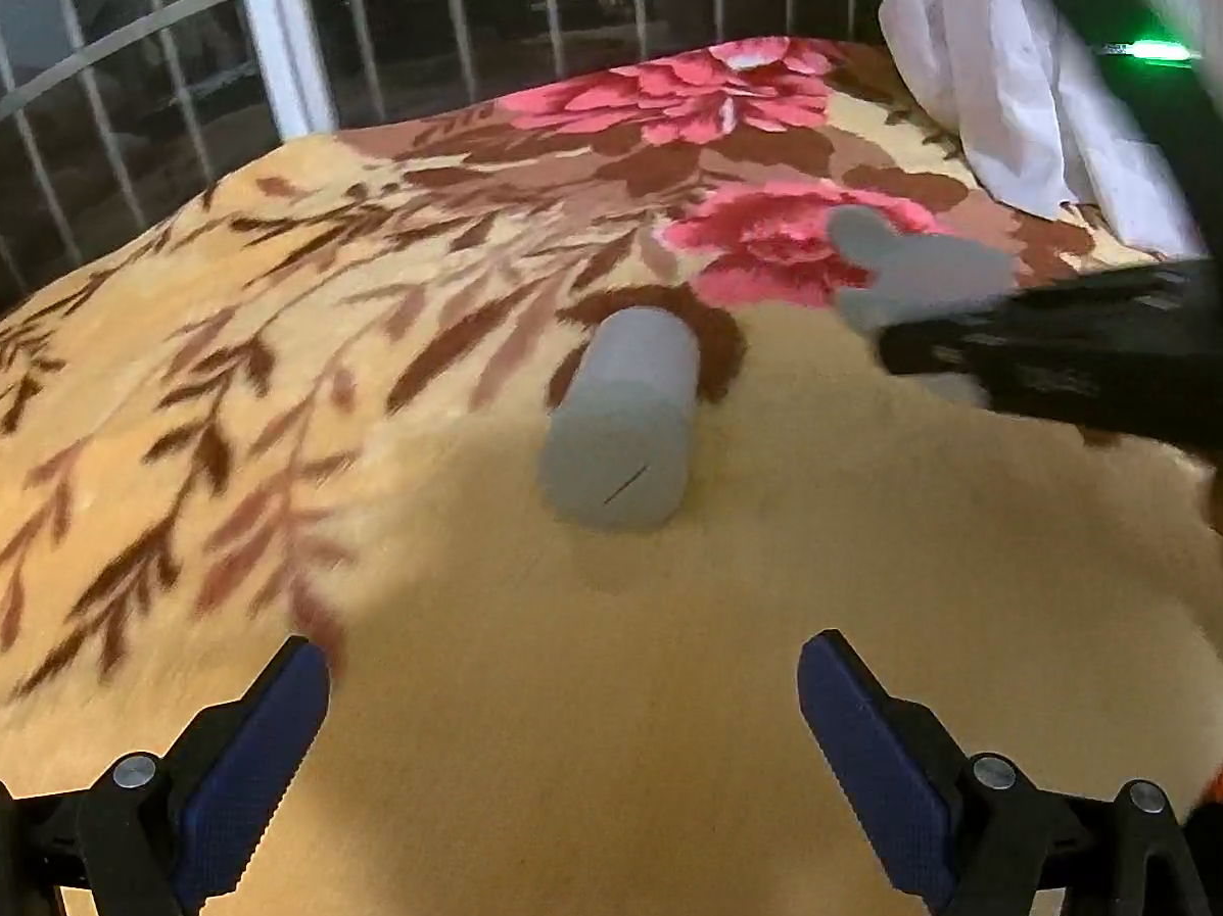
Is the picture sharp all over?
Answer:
No, parts of it are blurry.
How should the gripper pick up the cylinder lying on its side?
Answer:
Grip it gently across its sides.
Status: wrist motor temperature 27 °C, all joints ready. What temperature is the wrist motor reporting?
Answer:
The wrist motor is reporting 27 °C.
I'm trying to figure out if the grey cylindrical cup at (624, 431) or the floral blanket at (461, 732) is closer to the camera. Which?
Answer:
the floral blanket
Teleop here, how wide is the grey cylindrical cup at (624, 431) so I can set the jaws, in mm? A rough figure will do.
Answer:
46 mm
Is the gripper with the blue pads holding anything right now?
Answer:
No, it's empty.
